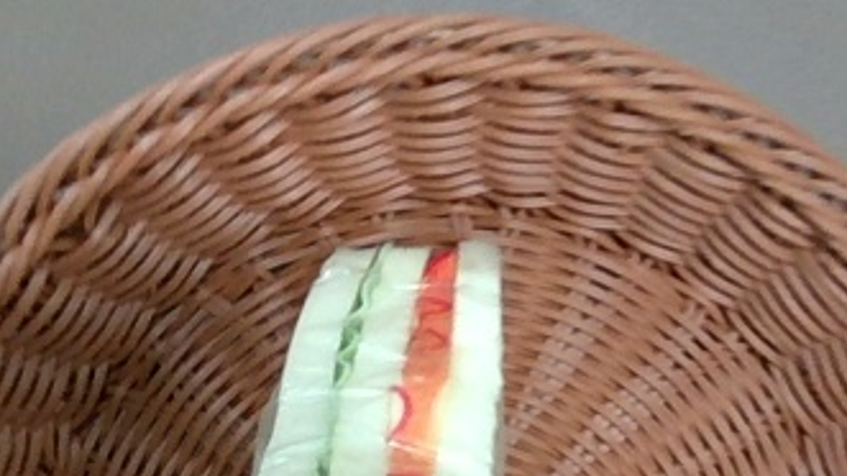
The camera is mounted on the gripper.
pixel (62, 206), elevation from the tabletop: 0.055 meters
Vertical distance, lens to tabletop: 0.287 meters
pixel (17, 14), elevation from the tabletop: 0.000 meters
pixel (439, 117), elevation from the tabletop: 0.039 meters
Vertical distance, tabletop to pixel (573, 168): 0.029 meters
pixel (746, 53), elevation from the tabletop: 0.000 meters
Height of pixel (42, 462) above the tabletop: 0.019 meters
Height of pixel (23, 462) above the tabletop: 0.023 meters
